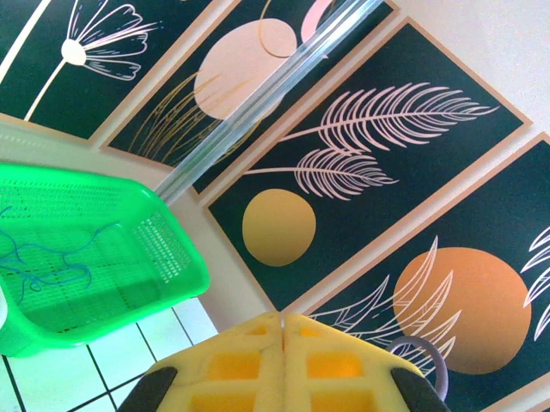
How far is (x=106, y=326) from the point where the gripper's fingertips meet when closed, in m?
0.381

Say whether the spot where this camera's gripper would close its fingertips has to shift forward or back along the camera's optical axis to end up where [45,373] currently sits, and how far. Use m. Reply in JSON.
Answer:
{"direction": "forward", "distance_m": 0.313}

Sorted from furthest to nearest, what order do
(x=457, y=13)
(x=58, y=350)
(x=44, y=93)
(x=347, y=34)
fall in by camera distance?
(x=347, y=34) → (x=457, y=13) → (x=44, y=93) → (x=58, y=350)

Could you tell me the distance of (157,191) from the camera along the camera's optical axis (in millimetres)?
872

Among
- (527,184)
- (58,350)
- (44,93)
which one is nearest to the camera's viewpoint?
(58,350)

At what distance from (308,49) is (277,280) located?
1.706ft

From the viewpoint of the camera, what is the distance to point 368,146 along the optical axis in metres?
0.715

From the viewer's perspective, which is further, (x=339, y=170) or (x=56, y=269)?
(x=339, y=170)

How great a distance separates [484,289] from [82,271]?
700 millimetres

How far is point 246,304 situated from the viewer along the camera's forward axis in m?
0.783

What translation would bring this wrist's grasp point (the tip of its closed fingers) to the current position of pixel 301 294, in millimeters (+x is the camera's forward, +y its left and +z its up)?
(650, -59, -156)

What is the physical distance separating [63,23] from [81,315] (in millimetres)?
402

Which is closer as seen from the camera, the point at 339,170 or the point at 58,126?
the point at 58,126

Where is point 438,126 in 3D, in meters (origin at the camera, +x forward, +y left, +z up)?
(0.666, -0.326, 0.161)

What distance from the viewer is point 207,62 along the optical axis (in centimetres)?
63.2

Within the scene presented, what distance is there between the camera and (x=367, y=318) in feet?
2.258

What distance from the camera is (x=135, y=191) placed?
66.9 cm

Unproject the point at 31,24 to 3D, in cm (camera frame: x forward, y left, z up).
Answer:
(41.8, 30.1, 22.8)

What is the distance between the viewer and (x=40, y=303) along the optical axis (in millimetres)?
458

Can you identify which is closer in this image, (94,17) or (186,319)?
(94,17)

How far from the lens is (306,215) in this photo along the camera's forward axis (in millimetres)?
755

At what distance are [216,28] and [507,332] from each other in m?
0.742

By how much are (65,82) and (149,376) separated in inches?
22.48

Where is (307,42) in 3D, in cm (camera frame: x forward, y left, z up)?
(74.8, -7.5, 36.6)

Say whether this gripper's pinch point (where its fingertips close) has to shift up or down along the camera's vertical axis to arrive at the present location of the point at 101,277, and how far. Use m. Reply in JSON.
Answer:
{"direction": "down", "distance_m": 0.084}

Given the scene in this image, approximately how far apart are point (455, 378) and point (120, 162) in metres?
0.782

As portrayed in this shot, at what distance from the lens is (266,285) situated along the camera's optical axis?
774mm
